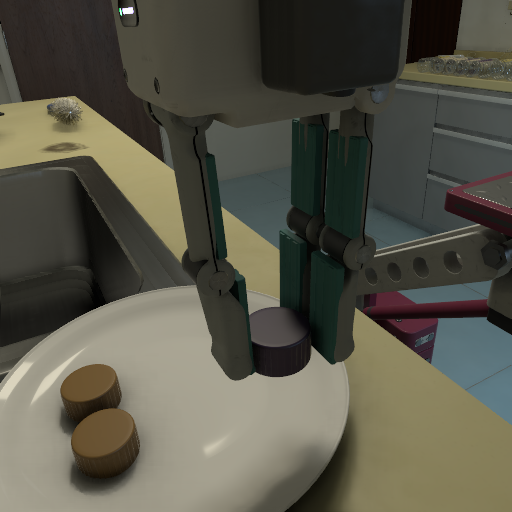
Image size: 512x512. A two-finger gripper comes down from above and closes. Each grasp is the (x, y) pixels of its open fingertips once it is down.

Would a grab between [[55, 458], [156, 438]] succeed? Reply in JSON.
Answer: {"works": true}

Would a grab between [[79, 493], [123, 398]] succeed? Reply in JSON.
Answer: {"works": false, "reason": "blocked"}

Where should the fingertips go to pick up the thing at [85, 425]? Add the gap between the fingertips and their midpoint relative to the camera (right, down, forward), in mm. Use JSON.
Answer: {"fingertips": [[50, 467], [158, 429]], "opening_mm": 53, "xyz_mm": [-75, 97, 228]}

